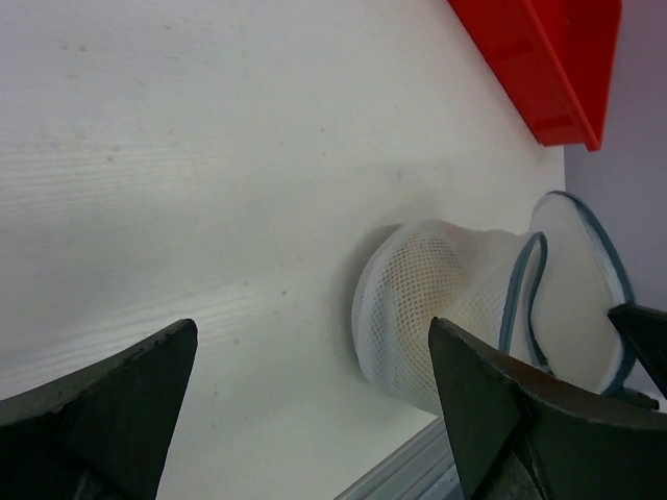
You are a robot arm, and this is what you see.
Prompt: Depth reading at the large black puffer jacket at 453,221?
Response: There isn't a large black puffer jacket in this view.

